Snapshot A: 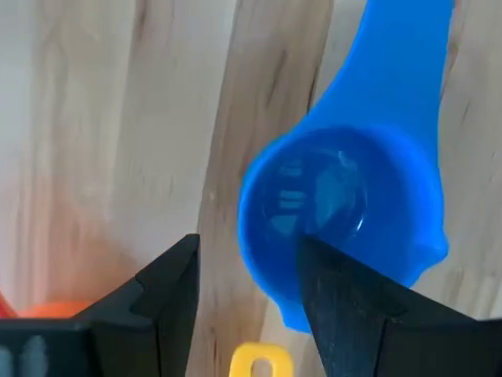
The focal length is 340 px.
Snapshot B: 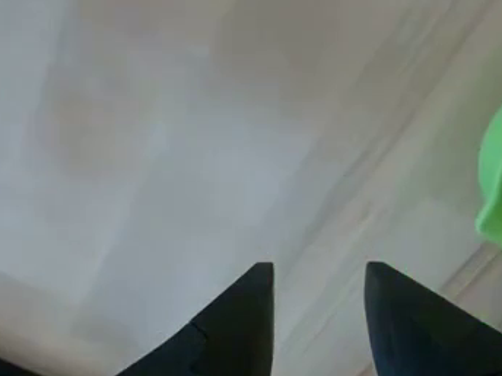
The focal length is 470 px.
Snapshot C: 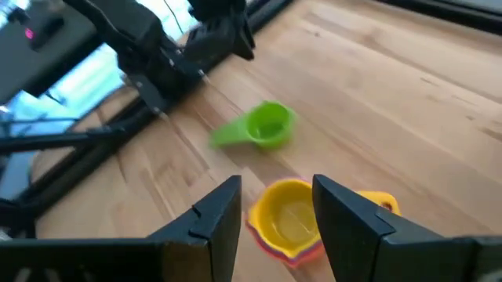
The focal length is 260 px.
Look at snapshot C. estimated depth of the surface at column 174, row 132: 0.458 m
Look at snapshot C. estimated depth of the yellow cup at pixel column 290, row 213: 0.282 m
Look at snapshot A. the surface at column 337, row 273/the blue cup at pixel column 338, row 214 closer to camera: the surface at column 337, row 273
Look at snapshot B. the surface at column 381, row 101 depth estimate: 0.155 m
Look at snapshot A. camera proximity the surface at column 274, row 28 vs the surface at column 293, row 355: the surface at column 274, row 28
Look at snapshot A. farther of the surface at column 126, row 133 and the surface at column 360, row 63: the surface at column 126, row 133
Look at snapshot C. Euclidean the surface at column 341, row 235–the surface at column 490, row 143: 0.307 m
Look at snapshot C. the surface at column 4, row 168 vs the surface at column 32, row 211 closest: the surface at column 32, row 211
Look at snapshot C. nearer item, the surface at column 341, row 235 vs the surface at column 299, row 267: the surface at column 341, row 235
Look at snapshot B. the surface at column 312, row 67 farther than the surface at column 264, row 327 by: 0.071 m
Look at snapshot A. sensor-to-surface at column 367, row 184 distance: 0.154 m
